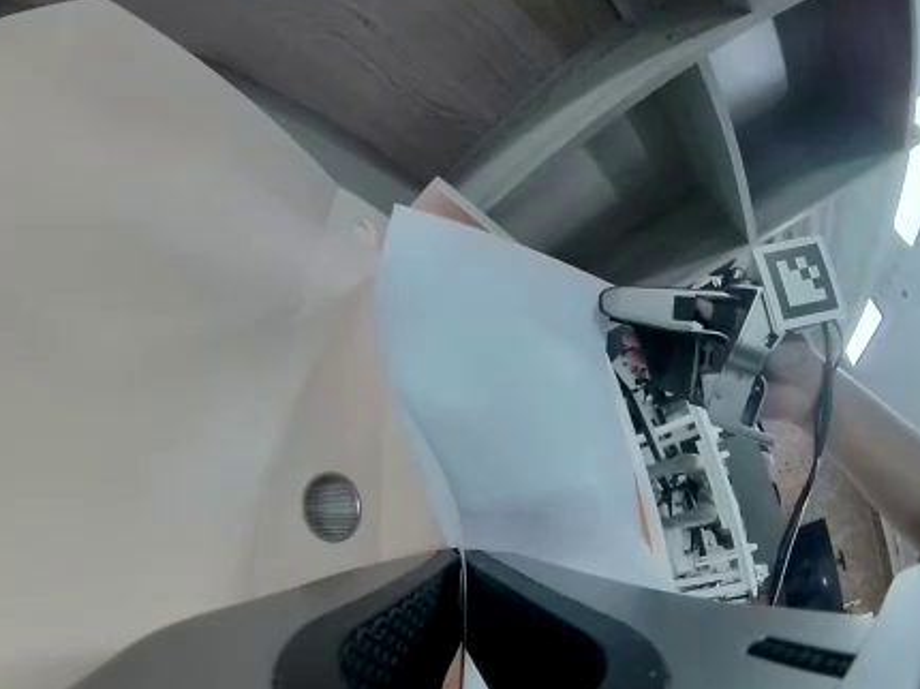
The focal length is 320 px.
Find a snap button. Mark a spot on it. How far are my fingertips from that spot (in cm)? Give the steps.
Where the fingertips would meet: at (479, 541), depth ~ 11.0 cm
Snap button: at (330, 508), depth ~ 12.4 cm
Ahead = object depth - fingertip depth = 12.4 - 11.0 = 1.4 cm
Right of the fingertips ~ -6.0 cm
Down from the fingertips ~ -0.6 cm
Straight-line distance = sqrt(ahead**2 + right**2 + down**2) = sqrt(1.4**2 + (-6.0)**2 + (-0.6)**2) = 6.2 cm
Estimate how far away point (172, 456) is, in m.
0.086
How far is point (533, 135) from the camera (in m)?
0.231
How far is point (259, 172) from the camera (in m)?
0.154
